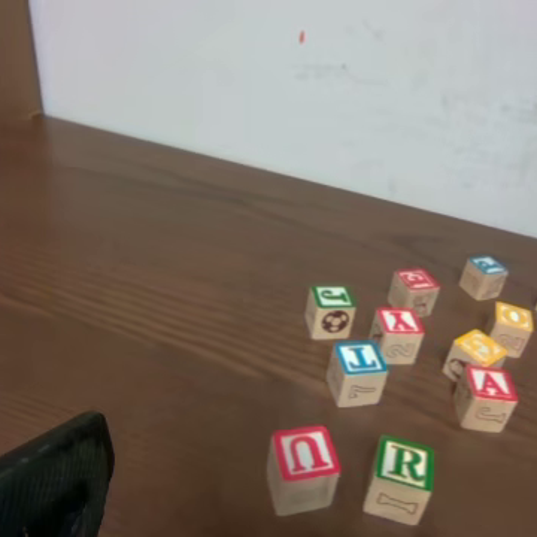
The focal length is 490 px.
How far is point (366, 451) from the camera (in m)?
0.290
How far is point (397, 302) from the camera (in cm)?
41.3
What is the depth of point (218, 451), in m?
0.273
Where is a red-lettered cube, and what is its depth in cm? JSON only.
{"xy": [303, 469], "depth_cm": 23.9}
